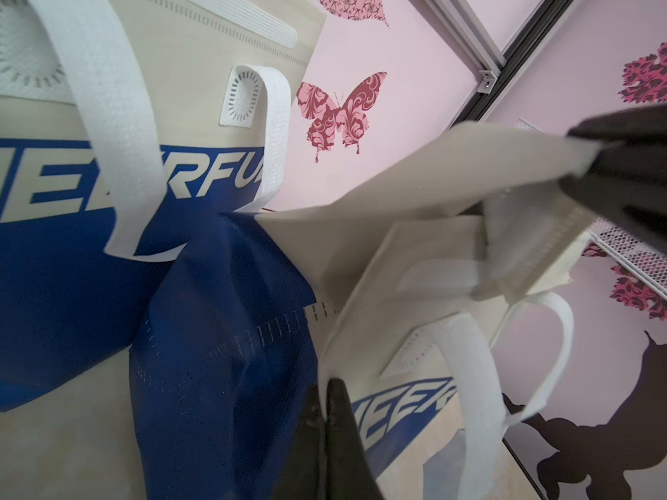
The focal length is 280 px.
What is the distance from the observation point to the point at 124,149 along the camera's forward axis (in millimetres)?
100

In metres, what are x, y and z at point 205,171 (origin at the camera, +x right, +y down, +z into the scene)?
(-0.071, -0.041, 0.151)

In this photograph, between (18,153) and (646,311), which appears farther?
(646,311)

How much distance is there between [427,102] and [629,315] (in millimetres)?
455

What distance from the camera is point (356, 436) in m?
0.071

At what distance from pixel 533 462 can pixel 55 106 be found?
672mm

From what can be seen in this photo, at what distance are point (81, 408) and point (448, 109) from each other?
0.701 m

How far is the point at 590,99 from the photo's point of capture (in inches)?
18.86

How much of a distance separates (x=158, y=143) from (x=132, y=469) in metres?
0.195

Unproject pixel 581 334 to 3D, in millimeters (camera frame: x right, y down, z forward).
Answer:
(380, 121, 453)

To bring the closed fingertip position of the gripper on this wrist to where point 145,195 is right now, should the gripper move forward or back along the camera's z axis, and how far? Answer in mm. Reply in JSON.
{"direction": "forward", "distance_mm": 23}

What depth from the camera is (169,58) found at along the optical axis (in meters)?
0.109

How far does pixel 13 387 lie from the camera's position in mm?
156

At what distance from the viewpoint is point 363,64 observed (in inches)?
18.19

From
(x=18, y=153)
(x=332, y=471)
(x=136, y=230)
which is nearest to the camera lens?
(x=332, y=471)

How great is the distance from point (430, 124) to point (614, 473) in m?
0.600

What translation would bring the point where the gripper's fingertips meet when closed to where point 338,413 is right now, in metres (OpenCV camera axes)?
(0.006, -0.006, -0.019)

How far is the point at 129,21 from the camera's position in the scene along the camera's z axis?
0.094m

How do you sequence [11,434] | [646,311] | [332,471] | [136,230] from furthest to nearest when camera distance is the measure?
[646,311] → [11,434] → [136,230] → [332,471]

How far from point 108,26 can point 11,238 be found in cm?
8.3

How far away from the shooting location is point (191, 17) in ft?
0.352

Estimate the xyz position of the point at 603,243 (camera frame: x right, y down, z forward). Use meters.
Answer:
(0.402, -0.010, 0.436)

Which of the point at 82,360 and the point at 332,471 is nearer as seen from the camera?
the point at 332,471

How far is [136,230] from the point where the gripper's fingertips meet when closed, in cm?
11.4

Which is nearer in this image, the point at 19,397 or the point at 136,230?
the point at 136,230

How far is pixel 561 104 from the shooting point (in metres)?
0.509

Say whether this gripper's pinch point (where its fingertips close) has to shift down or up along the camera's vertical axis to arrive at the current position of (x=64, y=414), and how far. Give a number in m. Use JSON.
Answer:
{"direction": "down", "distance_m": 0.054}
